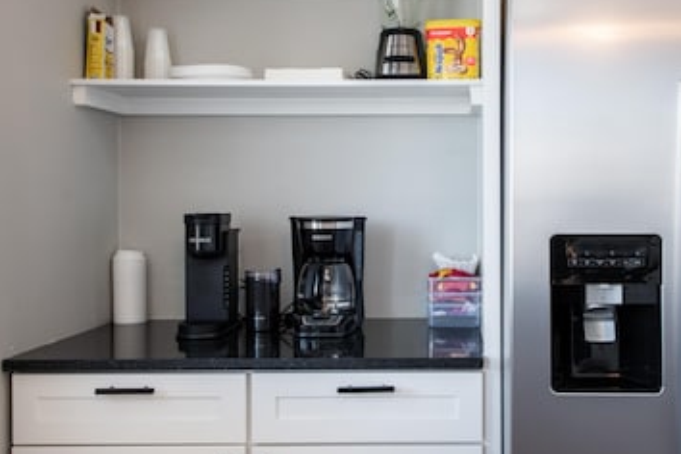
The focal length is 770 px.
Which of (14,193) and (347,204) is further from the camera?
(347,204)

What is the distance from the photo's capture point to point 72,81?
2125 mm

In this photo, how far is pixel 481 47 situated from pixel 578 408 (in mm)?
925

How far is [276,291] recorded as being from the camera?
2199 millimetres

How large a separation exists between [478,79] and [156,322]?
121 centimetres

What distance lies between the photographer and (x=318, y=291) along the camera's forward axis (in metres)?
2.14

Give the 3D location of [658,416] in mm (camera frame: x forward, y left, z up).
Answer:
(1538, -660, -395)

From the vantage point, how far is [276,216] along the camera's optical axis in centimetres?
240

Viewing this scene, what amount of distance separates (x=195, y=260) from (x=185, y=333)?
0.67 feet

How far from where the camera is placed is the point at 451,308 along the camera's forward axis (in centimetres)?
207

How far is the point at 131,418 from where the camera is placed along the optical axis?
185cm

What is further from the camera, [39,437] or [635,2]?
[39,437]

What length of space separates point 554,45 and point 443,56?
48cm

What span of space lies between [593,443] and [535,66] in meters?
0.80

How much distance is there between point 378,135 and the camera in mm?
2349

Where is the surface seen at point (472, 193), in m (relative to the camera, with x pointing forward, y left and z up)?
(2.32, -0.40, 0.10)

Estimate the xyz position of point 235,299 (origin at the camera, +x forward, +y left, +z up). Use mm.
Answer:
(2223, 287, -201)

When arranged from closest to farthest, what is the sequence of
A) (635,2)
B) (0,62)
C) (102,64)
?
(635,2)
(0,62)
(102,64)

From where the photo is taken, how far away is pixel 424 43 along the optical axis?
2210mm

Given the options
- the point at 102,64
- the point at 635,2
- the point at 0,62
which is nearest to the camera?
the point at 635,2

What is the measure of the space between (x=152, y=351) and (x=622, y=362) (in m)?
1.11

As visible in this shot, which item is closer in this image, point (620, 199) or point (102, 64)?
point (620, 199)

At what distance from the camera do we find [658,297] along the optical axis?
5.01ft
